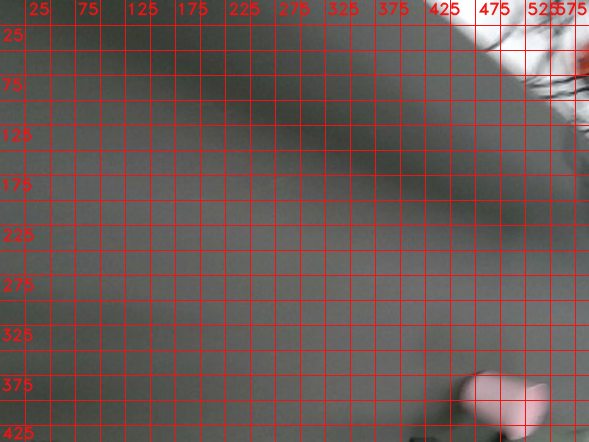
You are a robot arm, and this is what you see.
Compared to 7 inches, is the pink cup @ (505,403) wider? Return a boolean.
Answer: False
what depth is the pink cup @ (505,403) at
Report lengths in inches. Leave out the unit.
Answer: 31.9
